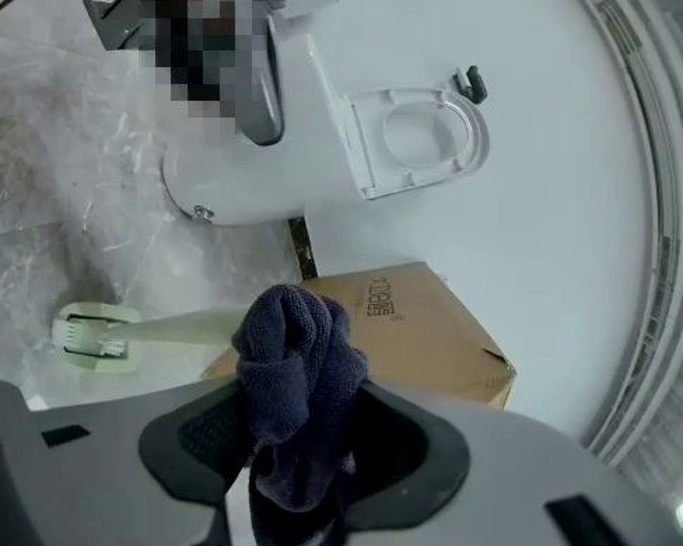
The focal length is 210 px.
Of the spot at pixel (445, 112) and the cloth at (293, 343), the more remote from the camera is the spot at pixel (445, 112).
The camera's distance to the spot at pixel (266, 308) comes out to 8.9 centimeters.
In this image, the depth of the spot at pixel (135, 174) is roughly 29.6 centimeters.
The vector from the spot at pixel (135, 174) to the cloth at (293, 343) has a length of 52.1 centimeters.
